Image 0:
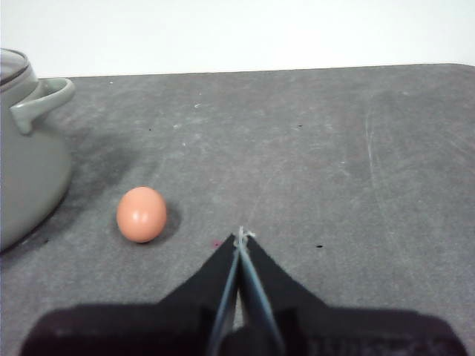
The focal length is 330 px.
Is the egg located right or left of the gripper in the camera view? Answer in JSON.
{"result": "left"}
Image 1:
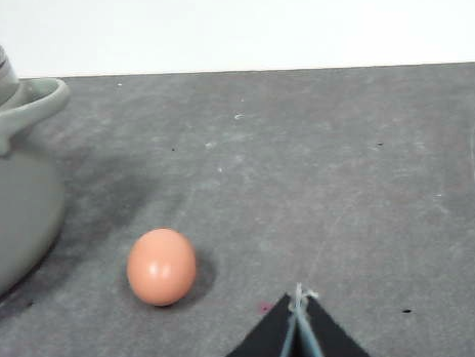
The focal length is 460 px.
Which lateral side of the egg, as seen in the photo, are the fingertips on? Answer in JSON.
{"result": "right"}
